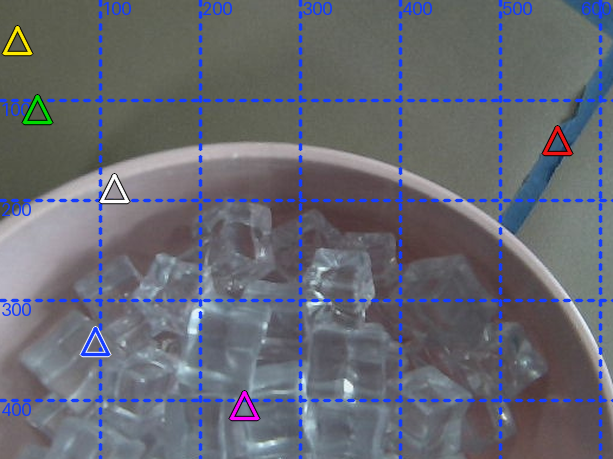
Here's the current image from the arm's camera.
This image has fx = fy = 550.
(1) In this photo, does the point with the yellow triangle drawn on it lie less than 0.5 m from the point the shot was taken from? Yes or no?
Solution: yes
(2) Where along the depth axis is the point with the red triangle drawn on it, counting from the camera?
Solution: Measured from the camera, the point with the red triangle drawn on it is 0.240 m away.
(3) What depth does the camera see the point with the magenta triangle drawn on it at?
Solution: Judging by eye, the point with the magenta triangle drawn on it is 0.172 m from the camera.
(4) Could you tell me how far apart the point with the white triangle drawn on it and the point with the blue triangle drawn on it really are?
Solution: A straight line from the point with the white triangle drawn on it to the point with the blue triangle drawn on it would be 0.077 m long.
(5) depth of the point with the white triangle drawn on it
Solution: The distance between the lens and the point with the white triangle drawn on it is 0.132 m.
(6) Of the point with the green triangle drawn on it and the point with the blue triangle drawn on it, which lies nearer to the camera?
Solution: Weighing the point with the green triangle drawn on it against the point with the blue triangle drawn on it for camera distance, the nearer is the point with the blue triangle drawn on it.
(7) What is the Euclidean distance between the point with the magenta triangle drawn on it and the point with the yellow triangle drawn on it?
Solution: The point with the magenta triangle drawn on it and the point with the yellow triangle drawn on it sit about 0.164 m from each other.
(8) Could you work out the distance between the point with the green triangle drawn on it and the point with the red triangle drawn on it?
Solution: The straight-line distance between the point with the green triangle drawn on it and the point with the red triangle drawn on it is 0.218 m.
